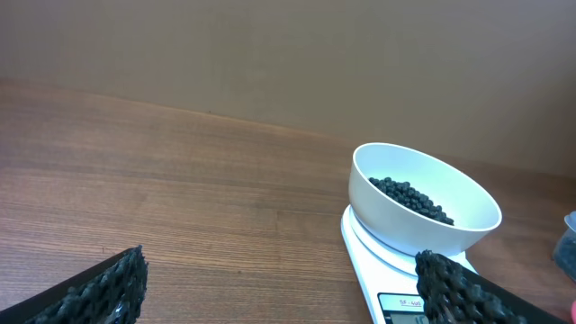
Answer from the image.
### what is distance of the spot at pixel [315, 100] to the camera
About 603 mm.

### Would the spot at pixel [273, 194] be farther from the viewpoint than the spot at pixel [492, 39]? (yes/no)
No.

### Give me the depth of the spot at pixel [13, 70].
About 522 mm.

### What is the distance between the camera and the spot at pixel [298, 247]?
About 340 mm.

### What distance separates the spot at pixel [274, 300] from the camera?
About 274 mm.

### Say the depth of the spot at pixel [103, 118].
About 484 mm.

